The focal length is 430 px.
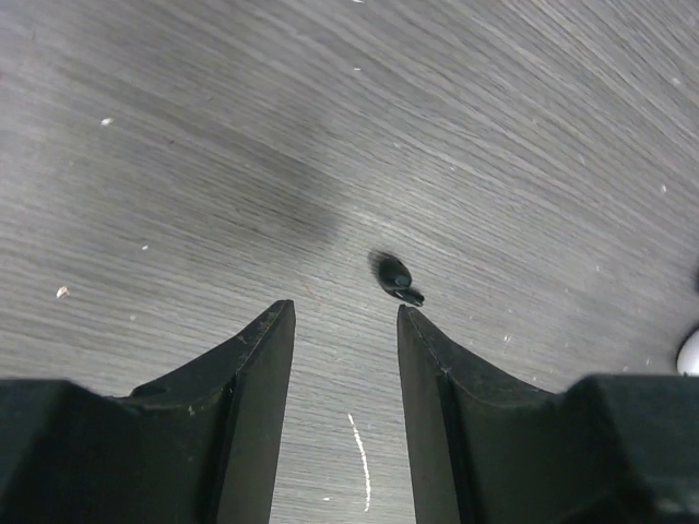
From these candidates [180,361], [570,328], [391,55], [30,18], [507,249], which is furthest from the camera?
[570,328]

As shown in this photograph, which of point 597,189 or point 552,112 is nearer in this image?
point 552,112

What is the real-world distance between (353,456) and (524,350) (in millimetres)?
112

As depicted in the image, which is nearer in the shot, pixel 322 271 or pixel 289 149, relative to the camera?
pixel 289 149

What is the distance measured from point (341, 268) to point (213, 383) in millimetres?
112

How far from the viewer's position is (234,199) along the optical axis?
16.2 cm

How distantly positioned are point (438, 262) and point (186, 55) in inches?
5.18

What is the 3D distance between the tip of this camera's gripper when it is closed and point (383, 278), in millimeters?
48

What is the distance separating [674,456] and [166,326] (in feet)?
0.570

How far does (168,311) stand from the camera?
0.563 ft

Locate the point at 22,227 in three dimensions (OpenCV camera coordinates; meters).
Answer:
(-0.112, -0.012, 0.145)

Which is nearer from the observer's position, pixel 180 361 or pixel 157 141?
pixel 157 141

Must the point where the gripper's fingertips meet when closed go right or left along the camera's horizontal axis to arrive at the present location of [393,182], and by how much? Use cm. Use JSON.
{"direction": "right", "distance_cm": 2.1}

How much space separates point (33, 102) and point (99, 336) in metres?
0.087

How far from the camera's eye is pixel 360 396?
8.58 inches

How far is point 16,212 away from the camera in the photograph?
143 millimetres

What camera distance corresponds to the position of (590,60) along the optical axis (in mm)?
182

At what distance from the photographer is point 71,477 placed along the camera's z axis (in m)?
0.036

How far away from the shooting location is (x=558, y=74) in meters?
0.181

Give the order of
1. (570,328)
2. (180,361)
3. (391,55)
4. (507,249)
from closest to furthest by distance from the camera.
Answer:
(391,55)
(180,361)
(507,249)
(570,328)

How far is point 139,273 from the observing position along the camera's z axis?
162mm

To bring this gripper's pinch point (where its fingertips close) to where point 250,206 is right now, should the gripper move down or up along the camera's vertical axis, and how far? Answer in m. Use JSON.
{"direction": "up", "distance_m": 0.039}

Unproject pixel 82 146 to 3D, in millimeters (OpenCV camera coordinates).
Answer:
(-89, -39, 141)

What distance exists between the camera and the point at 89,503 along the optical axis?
3.8cm

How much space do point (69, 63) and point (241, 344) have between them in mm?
106

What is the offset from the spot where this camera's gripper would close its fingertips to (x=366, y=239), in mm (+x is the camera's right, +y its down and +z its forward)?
(9, -27, 35)

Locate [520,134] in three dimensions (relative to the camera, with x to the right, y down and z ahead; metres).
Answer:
(0.075, -0.056, 0.186)
